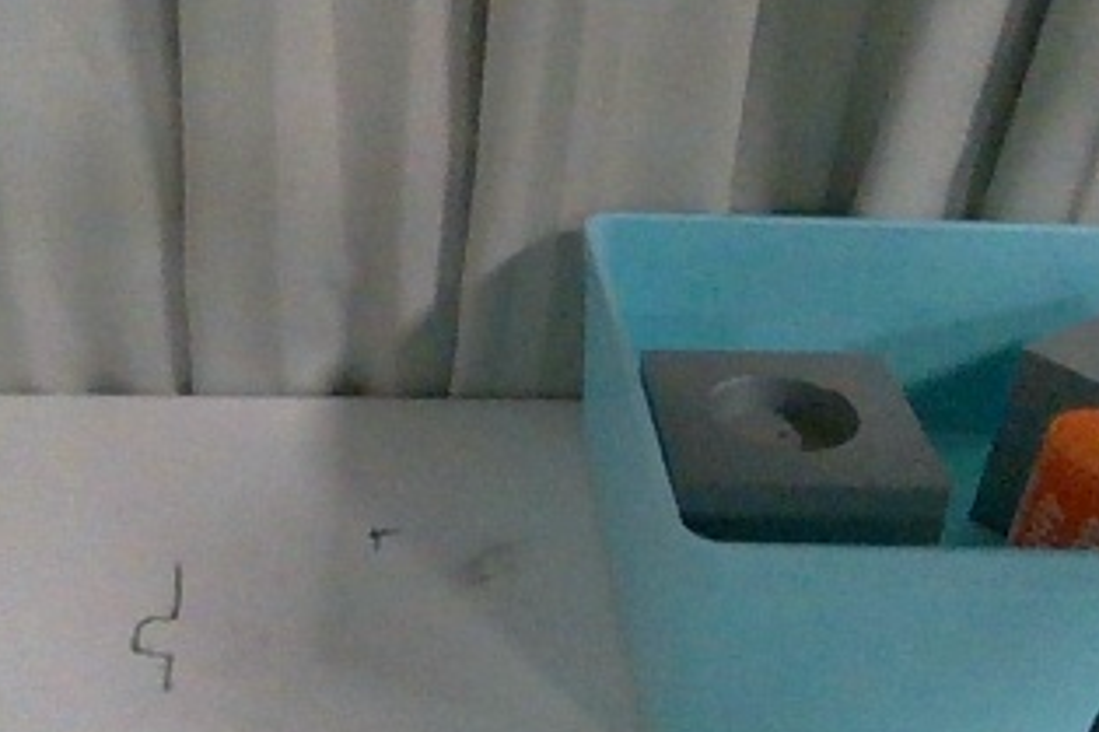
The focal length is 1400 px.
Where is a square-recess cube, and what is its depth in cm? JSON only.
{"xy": [785, 443], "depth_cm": 48.0}
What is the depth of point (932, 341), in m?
0.609
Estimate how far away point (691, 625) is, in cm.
41.0
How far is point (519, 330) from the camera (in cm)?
63.2
